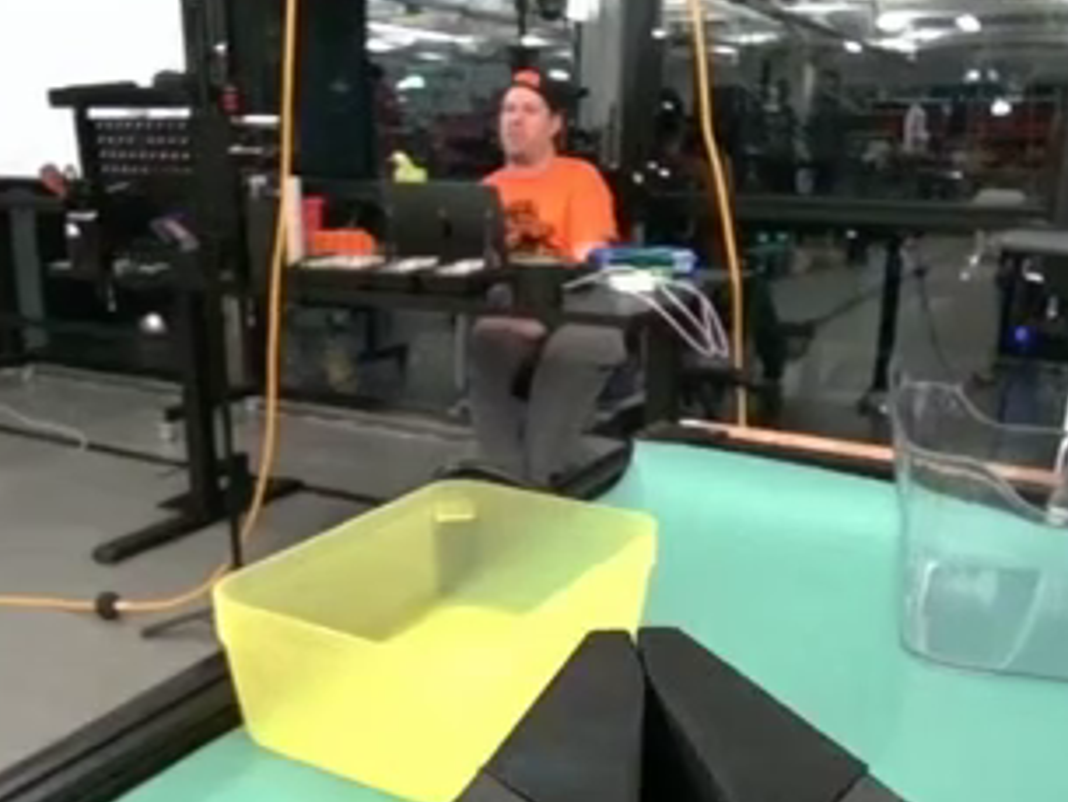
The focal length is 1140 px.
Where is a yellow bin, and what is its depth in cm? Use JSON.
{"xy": [435, 625], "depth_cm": 57.2}
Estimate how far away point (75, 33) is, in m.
3.59
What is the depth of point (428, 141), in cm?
362.5
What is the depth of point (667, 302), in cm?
220.2
